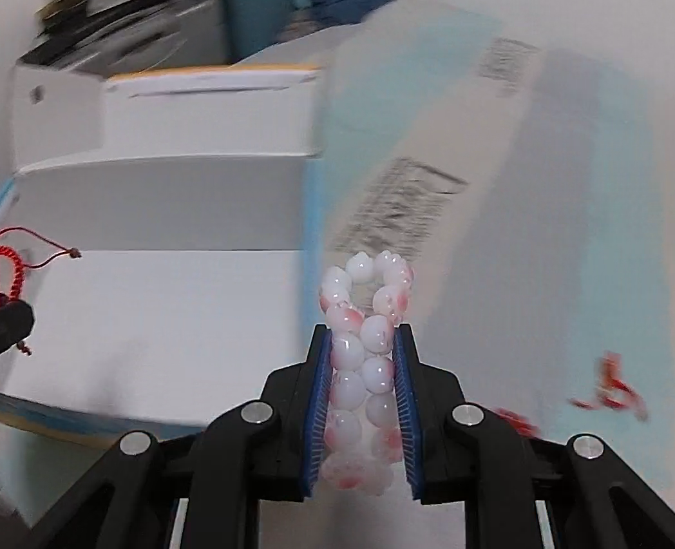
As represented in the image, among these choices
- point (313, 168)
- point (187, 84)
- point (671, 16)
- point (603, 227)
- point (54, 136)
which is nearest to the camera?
point (313, 168)

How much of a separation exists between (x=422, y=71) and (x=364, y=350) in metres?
0.753

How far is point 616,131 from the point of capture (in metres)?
0.614

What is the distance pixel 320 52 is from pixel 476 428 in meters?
0.881

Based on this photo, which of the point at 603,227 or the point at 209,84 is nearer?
the point at 603,227

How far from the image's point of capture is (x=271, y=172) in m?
0.348

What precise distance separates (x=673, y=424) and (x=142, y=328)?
0.546m

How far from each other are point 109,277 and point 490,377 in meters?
0.403

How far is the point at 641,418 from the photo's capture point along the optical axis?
0.942 feet

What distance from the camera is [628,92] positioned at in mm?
689

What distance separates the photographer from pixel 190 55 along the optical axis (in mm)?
723

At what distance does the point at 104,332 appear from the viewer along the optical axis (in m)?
0.346

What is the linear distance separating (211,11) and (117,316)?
2.315ft

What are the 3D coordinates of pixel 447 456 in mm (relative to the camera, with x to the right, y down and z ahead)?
(21, 36, 70)

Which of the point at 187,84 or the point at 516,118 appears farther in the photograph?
the point at 516,118

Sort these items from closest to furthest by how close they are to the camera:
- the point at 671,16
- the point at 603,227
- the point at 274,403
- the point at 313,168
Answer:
the point at 274,403 → the point at 313,168 → the point at 603,227 → the point at 671,16

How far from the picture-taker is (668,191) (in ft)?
1.670

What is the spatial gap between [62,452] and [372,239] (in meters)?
0.394

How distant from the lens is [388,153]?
0.548m

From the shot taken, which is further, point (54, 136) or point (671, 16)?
point (671, 16)

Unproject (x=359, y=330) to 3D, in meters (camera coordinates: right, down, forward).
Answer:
(0.007, 0.018, 0.129)

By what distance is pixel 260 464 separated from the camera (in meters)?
0.069

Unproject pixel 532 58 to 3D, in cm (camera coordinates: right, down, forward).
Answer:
(45.6, -50.4, 74.9)
